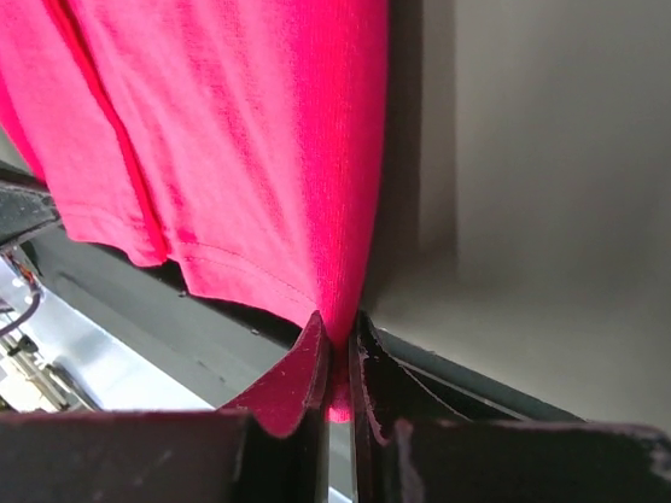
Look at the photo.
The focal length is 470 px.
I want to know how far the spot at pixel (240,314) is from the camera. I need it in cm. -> 22.3 cm.
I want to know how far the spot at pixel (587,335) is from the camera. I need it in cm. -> 10.4 cm.
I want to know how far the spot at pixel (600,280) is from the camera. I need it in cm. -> 9.3 cm.
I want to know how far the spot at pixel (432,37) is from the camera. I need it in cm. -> 8.5 cm.
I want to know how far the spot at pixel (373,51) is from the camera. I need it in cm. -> 9.3 cm.
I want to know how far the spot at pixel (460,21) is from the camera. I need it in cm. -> 8.0 cm.
